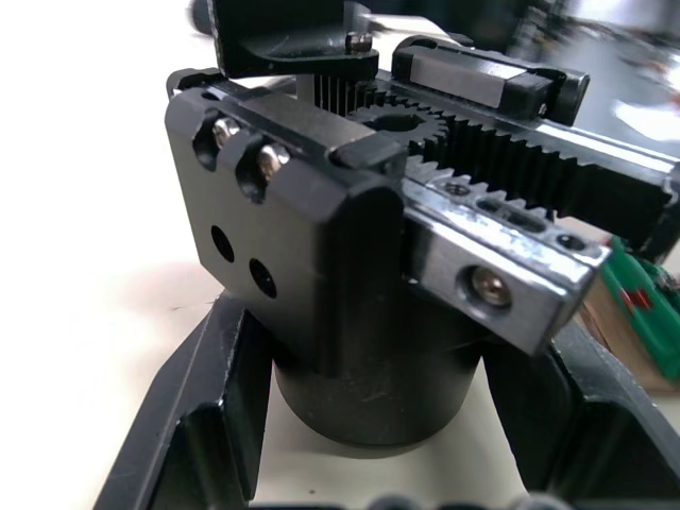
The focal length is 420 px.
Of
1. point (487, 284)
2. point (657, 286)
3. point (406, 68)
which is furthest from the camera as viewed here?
point (657, 286)

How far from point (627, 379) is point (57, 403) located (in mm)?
112

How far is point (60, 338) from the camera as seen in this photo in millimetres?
109

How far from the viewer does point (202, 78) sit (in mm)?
68

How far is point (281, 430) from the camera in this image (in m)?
0.091

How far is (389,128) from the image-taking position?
68mm

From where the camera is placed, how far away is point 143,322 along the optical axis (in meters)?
0.115

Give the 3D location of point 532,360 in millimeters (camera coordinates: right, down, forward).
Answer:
(32, 18, 69)

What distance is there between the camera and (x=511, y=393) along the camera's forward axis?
76 mm

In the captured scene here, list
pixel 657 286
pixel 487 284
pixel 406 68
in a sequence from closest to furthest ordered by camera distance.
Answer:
pixel 487 284
pixel 406 68
pixel 657 286

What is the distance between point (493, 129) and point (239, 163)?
0.038 m

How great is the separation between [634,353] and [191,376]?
11.4cm

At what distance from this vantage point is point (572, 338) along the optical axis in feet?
0.225

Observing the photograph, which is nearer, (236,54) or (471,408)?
(236,54)

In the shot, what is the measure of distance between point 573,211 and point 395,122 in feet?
0.097

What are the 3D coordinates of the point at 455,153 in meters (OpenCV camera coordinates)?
(0.019, -0.016, 0.068)

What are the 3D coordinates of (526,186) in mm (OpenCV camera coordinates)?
(28, -10, 64)

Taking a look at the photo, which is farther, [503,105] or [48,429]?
[48,429]

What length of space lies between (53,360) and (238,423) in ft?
0.224

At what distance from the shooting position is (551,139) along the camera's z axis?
0.202 ft

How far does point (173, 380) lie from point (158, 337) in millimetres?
55

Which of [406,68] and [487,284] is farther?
[406,68]

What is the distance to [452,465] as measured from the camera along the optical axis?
0.089 metres
